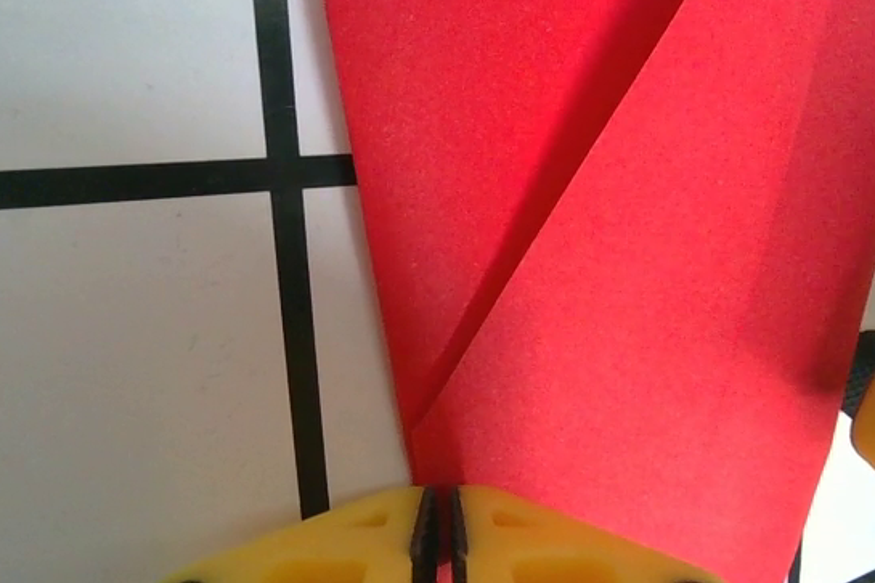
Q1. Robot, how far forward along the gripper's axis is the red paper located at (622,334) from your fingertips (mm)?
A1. approximately 16 millimetres

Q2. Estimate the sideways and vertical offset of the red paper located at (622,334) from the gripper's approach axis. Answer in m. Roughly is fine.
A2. 0.03 metres right / 0.02 metres up

